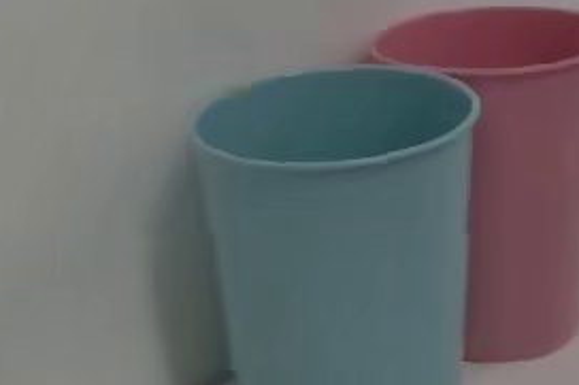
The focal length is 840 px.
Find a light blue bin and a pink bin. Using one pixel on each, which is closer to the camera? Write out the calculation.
Light blue bin: pixel (339, 237), depth: about 43.8 cm
Pink bin: pixel (537, 141), depth: about 53.9 cm
Comparison: 43.8 < 53.9
Closer to the camera: light blue bin
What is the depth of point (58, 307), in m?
0.516
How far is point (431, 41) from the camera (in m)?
0.632
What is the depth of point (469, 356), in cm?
61.9
